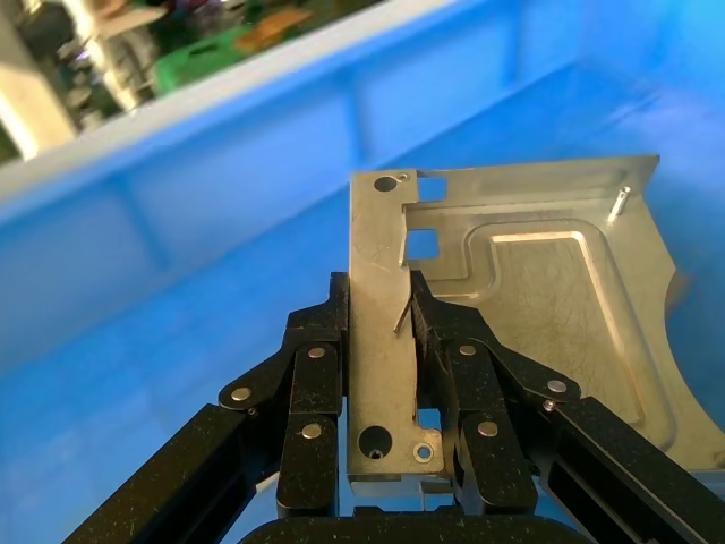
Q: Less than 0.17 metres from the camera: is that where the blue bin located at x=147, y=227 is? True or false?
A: false
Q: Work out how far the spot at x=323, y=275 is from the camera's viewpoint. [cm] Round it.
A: 26 centimetres
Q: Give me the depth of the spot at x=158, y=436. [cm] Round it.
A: 21 centimetres
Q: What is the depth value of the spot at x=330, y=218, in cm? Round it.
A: 28 centimetres
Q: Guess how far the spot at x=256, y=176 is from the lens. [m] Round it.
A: 0.26 metres
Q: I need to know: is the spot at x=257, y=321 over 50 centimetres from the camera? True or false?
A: false
